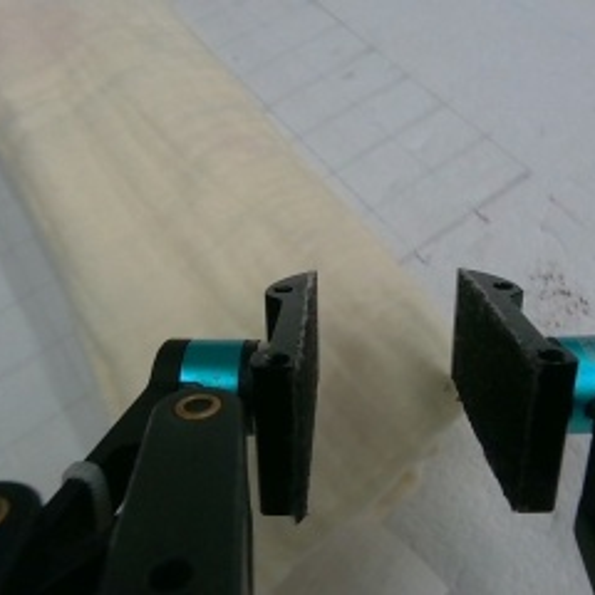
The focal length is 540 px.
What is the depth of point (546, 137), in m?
0.173
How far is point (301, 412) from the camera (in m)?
0.076
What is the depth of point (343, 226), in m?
0.158
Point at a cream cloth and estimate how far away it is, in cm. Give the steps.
Location: (184, 211)
Edges: (78, 310), (281, 139)
Size in pixels = √((281 - 78)² + (310 - 139)²) = 265 px
True size ≈ 8.2 cm
Distance from the camera = focal length × true size / size in pixels = 540 × 8.2 / 265 = 16.7 cm
